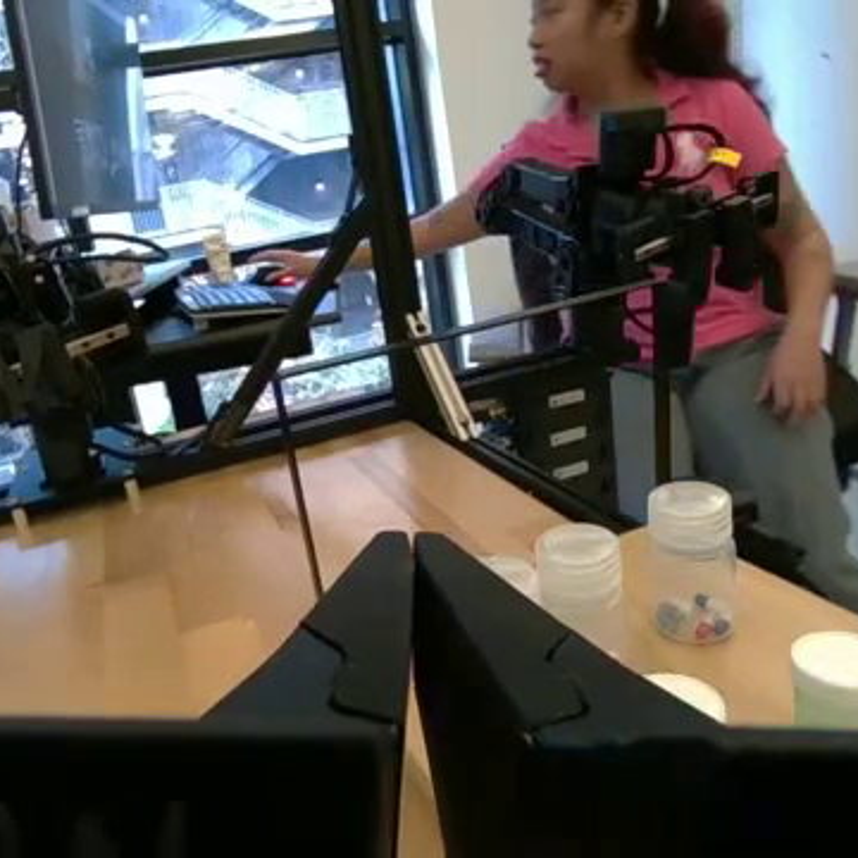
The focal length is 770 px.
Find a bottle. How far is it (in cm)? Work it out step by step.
Location: (692, 563)
Edge pixels: (692, 482), (692, 642)
Size in pixels = 642 - 482 = 160 px
Real size ≈ 6.9 cm
Distance = focal length × real size / size in pixels = 770 × 6.9 / 160 = 33.2 cm
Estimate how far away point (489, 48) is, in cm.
251.4
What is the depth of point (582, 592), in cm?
29.3
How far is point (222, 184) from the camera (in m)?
3.014
